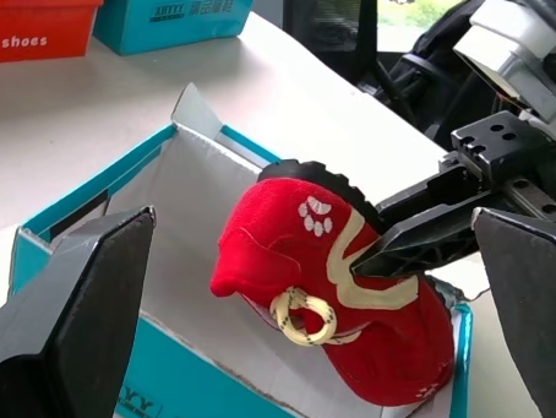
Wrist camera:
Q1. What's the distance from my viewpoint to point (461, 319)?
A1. 26 cm

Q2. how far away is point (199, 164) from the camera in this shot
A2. 28 cm

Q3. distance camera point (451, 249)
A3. 20 cm

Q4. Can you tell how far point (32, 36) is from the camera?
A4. 39 cm

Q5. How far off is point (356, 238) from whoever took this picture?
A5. 20 cm

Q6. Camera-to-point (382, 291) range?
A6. 21 cm

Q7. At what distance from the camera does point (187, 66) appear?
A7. 51 cm

